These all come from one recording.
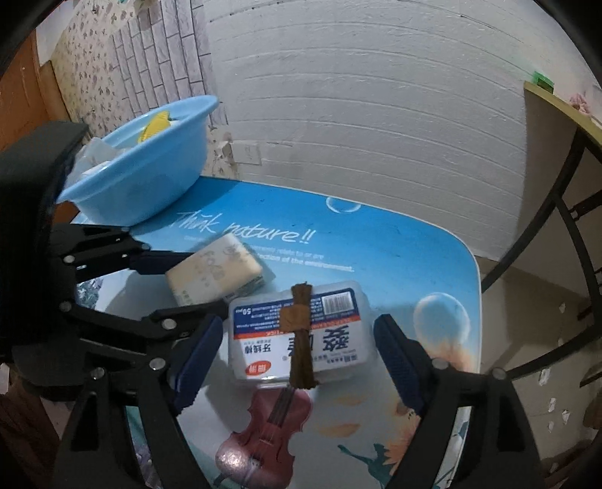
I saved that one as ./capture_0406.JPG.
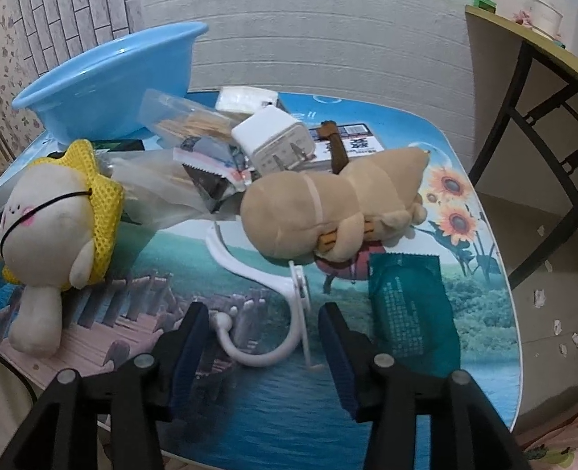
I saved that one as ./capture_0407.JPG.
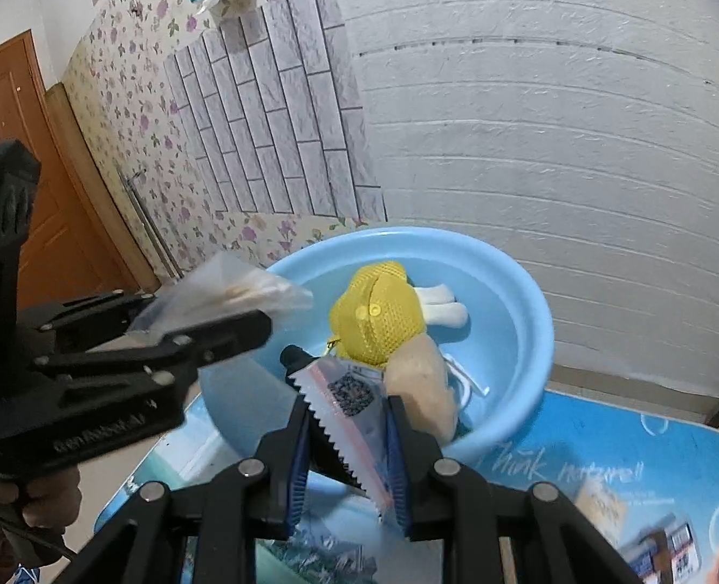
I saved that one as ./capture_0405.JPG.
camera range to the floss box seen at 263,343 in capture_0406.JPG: 112 mm
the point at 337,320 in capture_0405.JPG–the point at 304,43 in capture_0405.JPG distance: 616 mm
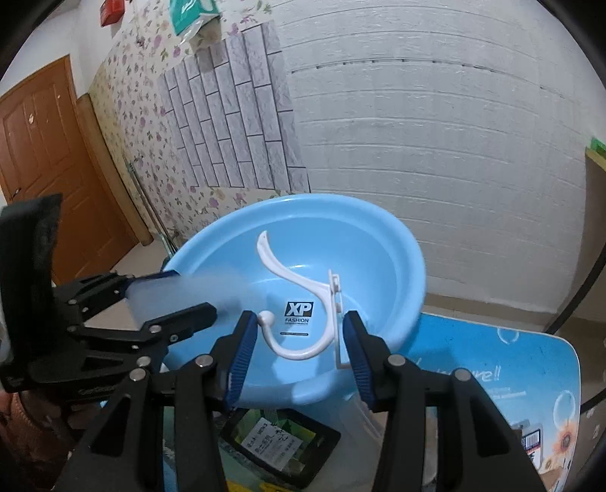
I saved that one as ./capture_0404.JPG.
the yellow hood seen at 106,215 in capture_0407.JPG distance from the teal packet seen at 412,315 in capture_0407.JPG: 167 mm
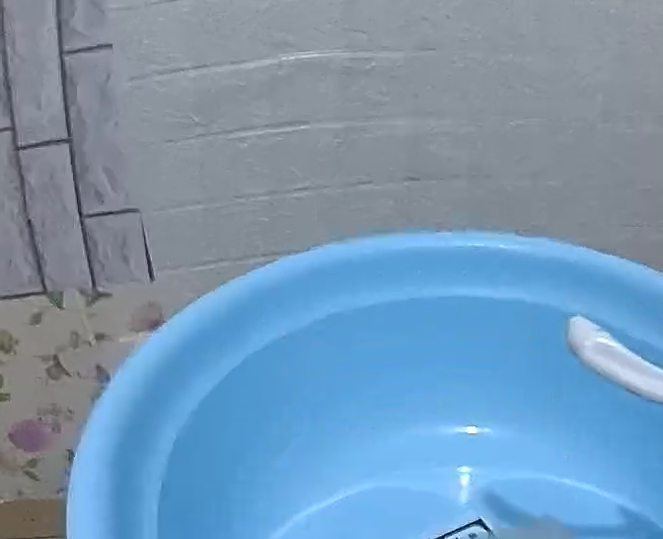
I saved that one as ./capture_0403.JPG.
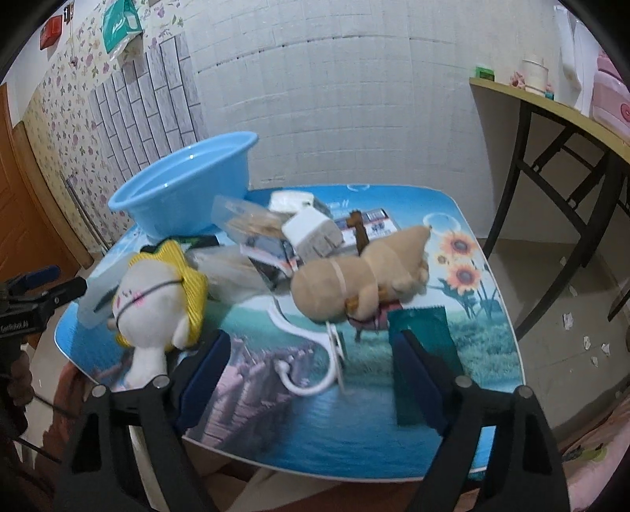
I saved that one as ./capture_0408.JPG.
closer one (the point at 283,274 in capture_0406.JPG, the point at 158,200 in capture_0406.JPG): The point at 283,274 in capture_0406.JPG
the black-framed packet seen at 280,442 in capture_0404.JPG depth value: 134 mm
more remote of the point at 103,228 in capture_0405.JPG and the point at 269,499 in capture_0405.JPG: The point at 103,228 in capture_0405.JPG
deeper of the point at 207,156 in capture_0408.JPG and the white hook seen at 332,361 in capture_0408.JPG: The point at 207,156 in capture_0408.JPG
